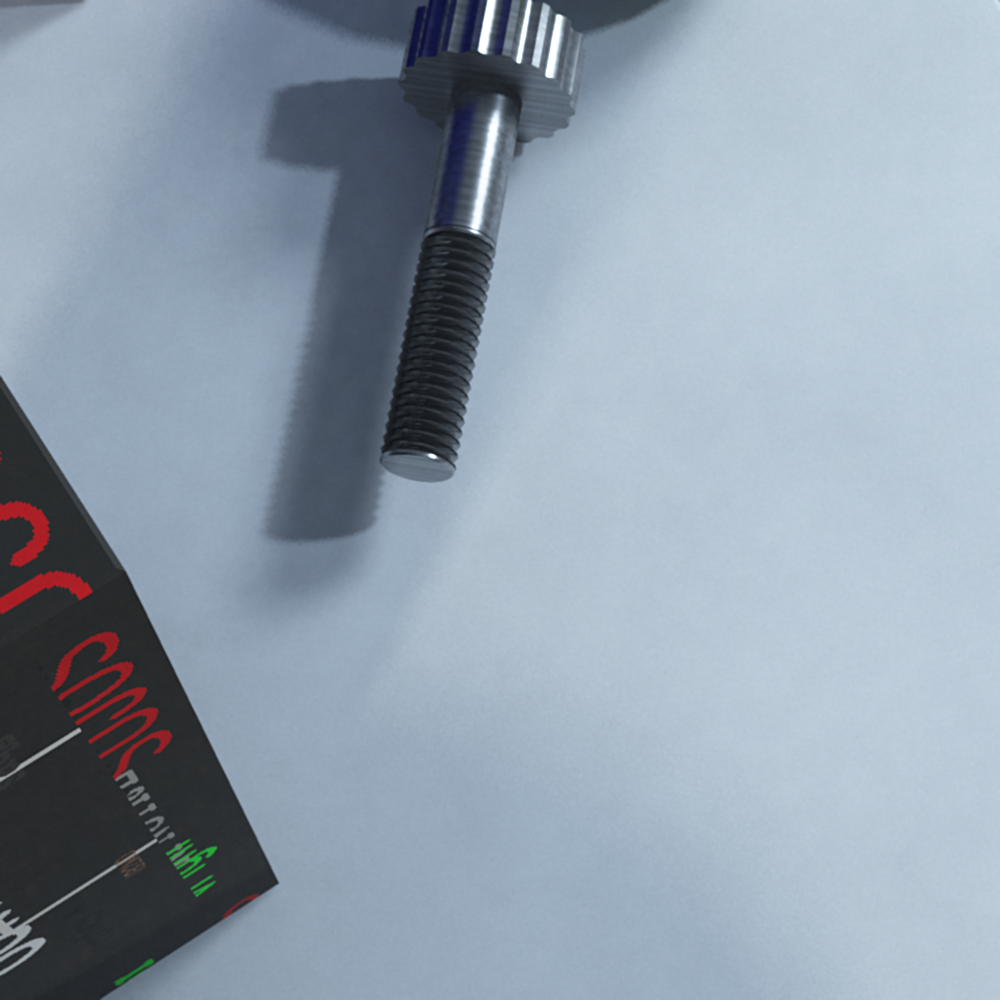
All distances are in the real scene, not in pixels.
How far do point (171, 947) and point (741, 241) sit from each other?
19.3cm

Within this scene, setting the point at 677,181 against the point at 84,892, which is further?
the point at 677,181

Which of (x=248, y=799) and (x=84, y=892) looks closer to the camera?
(x=84, y=892)

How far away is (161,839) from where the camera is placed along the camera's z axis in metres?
0.379

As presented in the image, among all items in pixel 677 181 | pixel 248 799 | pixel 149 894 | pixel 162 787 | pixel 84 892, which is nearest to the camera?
pixel 162 787

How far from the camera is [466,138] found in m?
0.485

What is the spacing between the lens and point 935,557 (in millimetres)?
481

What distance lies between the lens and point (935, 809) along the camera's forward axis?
1.520 ft

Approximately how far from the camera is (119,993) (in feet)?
1.480

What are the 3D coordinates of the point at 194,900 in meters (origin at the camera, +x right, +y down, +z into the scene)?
(-0.056, 0.074, 0.428)

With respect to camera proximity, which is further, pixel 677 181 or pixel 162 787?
pixel 677 181

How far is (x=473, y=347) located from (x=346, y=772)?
0.295ft

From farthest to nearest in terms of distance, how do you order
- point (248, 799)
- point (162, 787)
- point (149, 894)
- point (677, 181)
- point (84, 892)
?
point (677, 181) > point (248, 799) > point (149, 894) > point (84, 892) > point (162, 787)

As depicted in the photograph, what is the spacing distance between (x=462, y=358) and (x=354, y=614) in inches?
2.25

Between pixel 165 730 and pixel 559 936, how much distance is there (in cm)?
14.7

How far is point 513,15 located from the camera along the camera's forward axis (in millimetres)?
482

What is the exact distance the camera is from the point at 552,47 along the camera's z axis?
1.595ft

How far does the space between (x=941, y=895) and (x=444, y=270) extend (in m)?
0.160

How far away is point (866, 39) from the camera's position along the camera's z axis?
52.3 cm

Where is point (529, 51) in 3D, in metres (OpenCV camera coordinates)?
(0.006, -0.093, 0.481)

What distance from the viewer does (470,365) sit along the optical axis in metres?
0.475

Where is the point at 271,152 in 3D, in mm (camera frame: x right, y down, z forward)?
(-51, -77, 514)

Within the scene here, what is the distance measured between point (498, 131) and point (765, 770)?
0.144 metres
